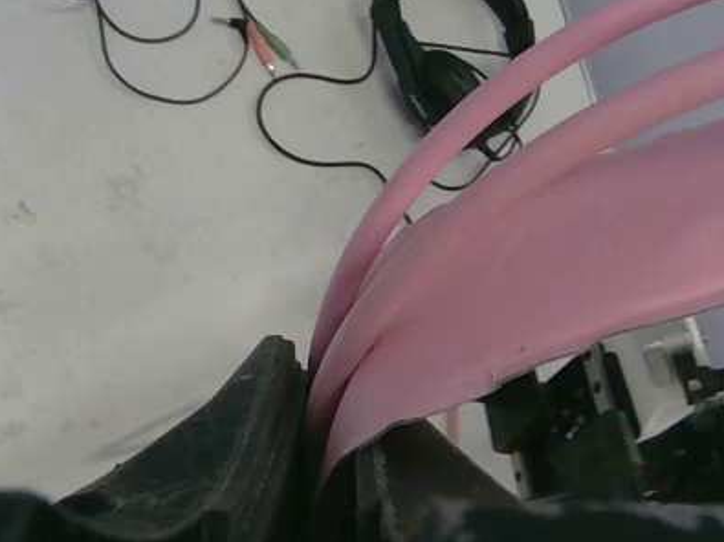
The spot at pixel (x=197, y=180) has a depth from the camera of 0.565 metres.
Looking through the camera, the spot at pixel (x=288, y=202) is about 0.605 metres away.
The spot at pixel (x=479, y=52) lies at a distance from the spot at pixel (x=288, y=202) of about 0.252 metres.
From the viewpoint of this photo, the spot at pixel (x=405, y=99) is 0.661 metres away.
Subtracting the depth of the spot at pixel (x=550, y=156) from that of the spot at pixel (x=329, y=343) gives 0.020 metres.
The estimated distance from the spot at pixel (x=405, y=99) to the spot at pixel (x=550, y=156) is 0.581 metres.
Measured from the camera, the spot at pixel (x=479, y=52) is 0.726 metres away.
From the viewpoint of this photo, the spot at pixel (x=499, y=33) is 0.759 metres away.
